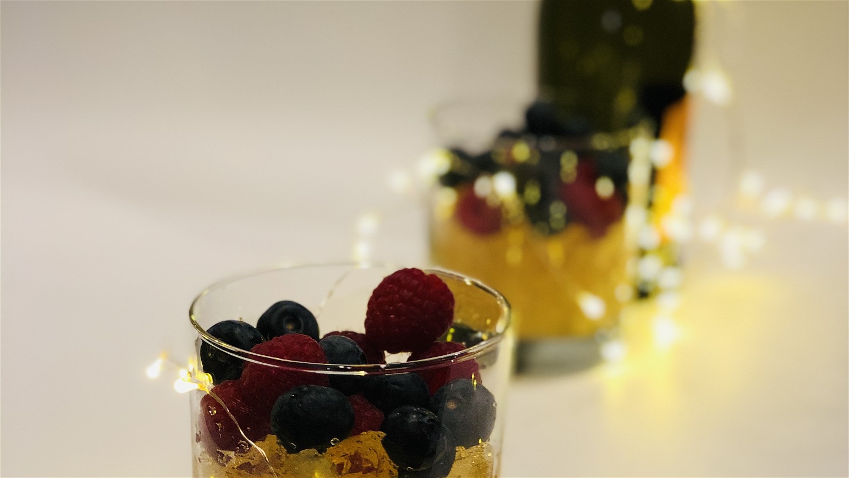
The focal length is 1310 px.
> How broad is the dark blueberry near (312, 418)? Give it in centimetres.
about 1.8 centimetres
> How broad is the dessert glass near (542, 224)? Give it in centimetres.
about 8.0 centimetres
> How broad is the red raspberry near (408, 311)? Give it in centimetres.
about 1.9 centimetres
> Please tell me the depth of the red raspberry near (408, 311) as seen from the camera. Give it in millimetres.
about 306 millimetres
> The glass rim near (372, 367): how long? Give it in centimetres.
about 6.9 centimetres
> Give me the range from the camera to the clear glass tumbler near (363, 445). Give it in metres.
about 0.280 metres
